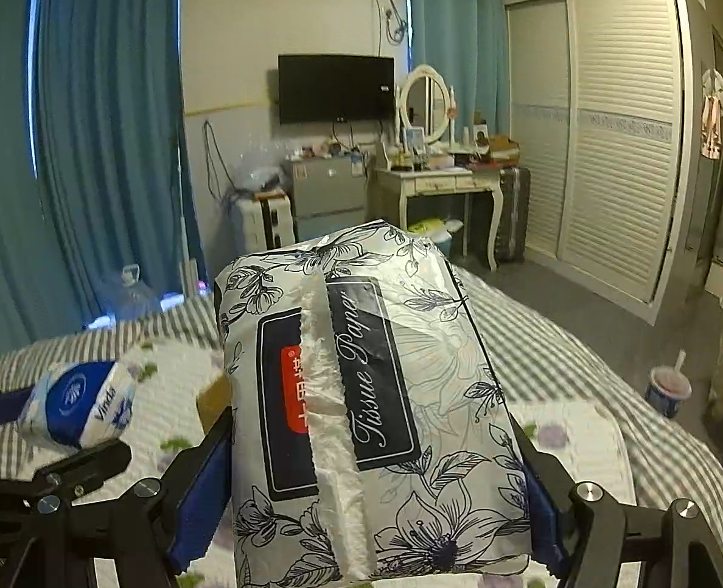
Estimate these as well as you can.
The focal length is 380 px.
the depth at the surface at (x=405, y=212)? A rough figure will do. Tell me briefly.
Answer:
2.1 m or so.
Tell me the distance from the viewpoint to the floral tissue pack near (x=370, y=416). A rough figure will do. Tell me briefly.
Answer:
Its depth is about 0.1 m.
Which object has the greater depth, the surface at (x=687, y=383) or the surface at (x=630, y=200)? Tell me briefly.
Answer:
The surface at (x=630, y=200) lies farther out.
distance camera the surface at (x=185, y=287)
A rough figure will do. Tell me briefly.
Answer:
Close to 2.1 m.
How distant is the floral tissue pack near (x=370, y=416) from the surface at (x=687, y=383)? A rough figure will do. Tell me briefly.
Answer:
Roughly 0.7 m in a straight line.
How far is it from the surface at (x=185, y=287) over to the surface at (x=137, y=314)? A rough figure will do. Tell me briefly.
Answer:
0.5 m
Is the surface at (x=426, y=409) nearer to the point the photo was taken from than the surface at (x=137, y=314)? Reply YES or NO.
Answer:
YES
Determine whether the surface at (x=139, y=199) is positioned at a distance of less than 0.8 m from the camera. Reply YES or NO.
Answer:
NO
